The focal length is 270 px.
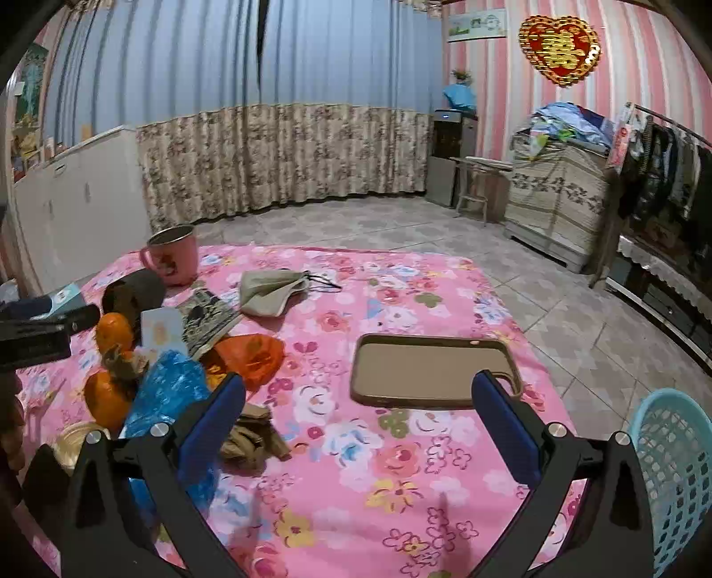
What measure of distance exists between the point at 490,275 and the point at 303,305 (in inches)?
53.04

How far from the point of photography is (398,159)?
2.58 m

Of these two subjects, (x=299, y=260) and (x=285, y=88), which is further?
(x=285, y=88)

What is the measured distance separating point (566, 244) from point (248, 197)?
2515mm

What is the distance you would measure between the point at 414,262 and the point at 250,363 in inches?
10.86

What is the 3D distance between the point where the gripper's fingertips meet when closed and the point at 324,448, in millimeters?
82

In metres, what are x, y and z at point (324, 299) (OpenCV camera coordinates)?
(-0.038, 0.008, 0.316)

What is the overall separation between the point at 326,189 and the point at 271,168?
578 mm

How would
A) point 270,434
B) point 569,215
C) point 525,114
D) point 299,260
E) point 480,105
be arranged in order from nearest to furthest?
point 270,434, point 299,260, point 569,215, point 525,114, point 480,105

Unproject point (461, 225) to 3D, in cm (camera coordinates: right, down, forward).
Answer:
(85.7, -55.0, 211.6)

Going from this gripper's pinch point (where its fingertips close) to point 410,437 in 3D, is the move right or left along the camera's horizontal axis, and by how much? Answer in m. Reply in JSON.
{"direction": "right", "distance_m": 0.036}

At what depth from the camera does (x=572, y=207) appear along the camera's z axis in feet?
4.47

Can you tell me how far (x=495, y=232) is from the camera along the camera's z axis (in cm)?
202.3

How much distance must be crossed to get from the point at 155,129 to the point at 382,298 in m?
2.25

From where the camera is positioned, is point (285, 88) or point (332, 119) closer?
point (285, 88)

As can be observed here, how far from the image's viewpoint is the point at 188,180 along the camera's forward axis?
1.76 metres

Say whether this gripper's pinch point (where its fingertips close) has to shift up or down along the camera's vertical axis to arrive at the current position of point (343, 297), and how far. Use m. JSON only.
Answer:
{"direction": "up", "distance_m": 0.031}

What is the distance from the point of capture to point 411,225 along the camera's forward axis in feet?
6.60

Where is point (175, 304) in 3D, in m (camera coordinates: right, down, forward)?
(-0.232, 0.016, 0.296)

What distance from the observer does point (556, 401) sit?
7.37 inches

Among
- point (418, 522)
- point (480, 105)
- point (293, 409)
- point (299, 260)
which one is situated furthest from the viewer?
point (480, 105)

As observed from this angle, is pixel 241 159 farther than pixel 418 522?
Yes

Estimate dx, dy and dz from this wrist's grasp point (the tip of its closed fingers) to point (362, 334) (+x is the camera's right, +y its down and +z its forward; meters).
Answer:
(0.004, 0.005, 0.138)

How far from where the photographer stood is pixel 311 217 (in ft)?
6.89

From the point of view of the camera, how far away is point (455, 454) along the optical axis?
157mm

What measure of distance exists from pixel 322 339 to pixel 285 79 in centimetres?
238.0

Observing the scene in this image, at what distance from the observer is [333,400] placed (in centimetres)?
20.0
